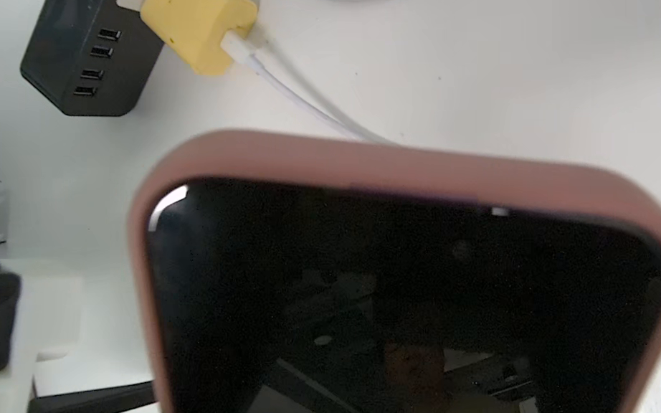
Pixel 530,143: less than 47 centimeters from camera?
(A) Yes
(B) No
A
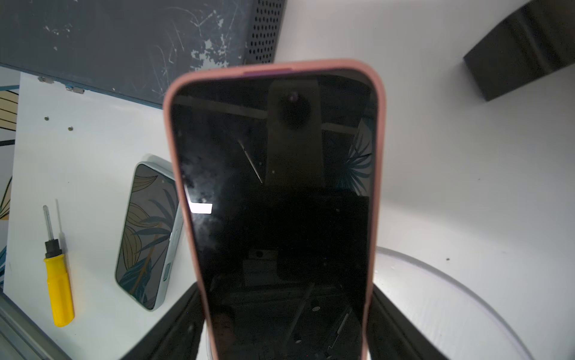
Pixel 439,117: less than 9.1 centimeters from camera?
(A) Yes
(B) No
B
